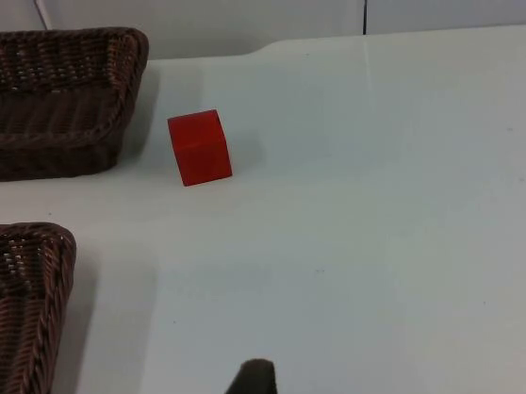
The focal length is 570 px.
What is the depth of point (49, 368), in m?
0.384
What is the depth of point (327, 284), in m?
0.481
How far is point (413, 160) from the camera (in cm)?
57.6
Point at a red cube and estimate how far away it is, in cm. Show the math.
Pixel: (198, 147)
Edges: (192, 114), (208, 181)
Size in pixels = sqrt((208 - 192)**2 + (181 - 114)**2) = 69 px
True size ~ 6.6 cm
Depth = focal length * true size / size in pixels = 570 * 6.6 / 69 = 54.5 cm
